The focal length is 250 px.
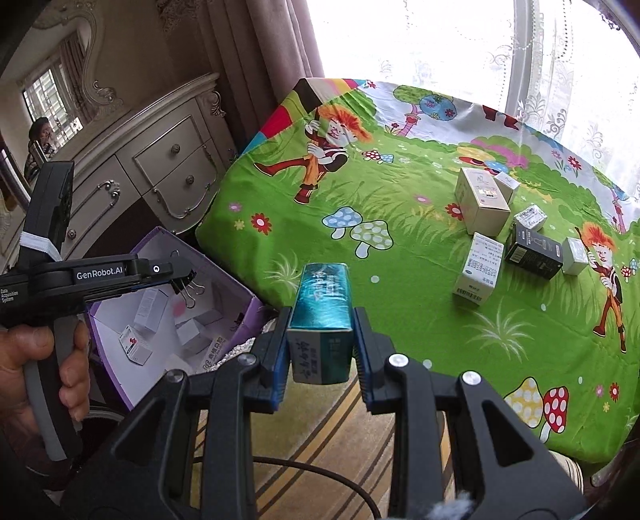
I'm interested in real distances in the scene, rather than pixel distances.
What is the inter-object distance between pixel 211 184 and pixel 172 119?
0.257 meters

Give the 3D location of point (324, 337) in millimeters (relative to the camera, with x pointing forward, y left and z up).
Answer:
(91, 0, -34)

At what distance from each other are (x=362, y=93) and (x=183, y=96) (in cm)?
47.6

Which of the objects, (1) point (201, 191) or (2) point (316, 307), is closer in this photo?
(2) point (316, 307)

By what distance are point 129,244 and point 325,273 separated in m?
0.688

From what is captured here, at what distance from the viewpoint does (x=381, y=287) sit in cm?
26.9

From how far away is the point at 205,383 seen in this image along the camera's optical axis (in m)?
0.067

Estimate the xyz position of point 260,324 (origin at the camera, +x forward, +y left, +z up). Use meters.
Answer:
(0.282, 0.078, -0.092)

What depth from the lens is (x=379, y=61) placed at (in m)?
0.552

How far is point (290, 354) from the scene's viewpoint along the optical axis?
0.307ft

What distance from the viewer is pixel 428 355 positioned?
21.4cm

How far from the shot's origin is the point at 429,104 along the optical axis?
20.18 inches

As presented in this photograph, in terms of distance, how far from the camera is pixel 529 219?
0.266 metres

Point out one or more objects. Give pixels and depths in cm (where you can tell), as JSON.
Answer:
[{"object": "green cartoon tablecloth", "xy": [400, 240], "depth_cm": 30.4}, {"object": "striped rug", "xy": [320, 436], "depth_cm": 13.1}, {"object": "binder clip", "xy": [183, 290]}, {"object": "purple box", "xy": [248, 320], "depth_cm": 26.4}, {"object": "white carton", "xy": [478, 272], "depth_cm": 21.8}, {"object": "cream dresser", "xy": [160, 168], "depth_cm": 53.0}]

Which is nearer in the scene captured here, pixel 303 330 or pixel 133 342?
pixel 303 330

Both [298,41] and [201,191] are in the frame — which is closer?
[298,41]

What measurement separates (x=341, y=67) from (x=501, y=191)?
0.609 meters

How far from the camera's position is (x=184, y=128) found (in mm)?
548
